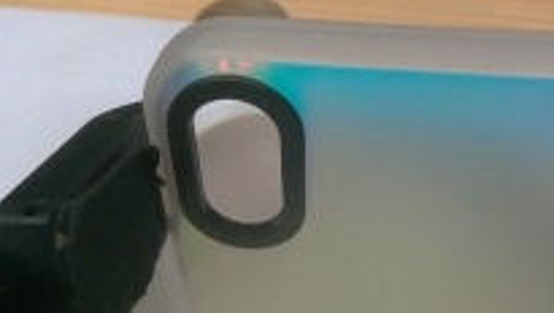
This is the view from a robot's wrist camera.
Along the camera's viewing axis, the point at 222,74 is 3 in out.
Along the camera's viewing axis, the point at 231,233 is 4 in out.
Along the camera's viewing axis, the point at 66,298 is 3 in out.
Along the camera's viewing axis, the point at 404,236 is 3 in out.
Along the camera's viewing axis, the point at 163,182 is 3 in out.
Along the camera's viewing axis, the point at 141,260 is 3 in out.
